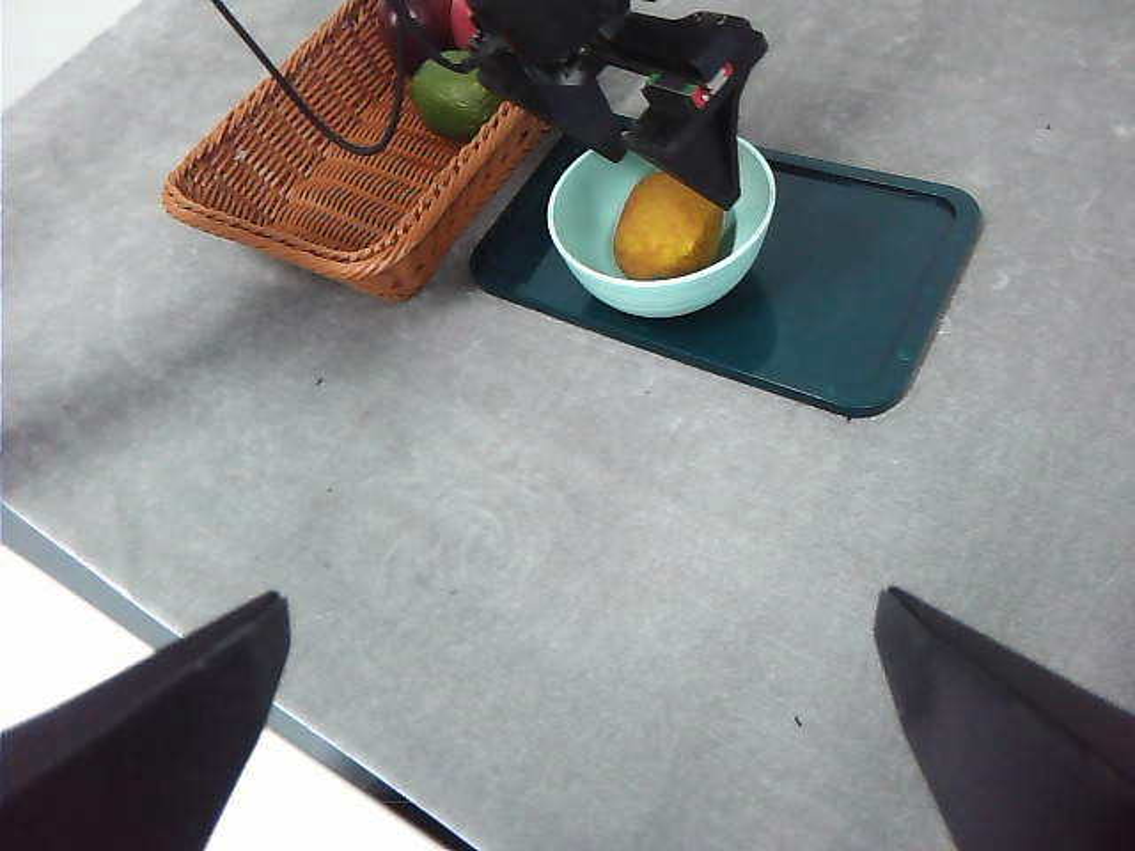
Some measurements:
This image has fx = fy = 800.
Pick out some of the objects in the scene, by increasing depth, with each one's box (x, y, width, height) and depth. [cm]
1. dark green tray: [472, 140, 509, 277], 44.2 cm
2. light green bowl: [548, 140, 227, 177], 45.0 cm
3. green avocado: [410, 50, 92, 92], 50.7 cm
4. brown wicker basket: [163, 0, 383, 300], 54.3 cm

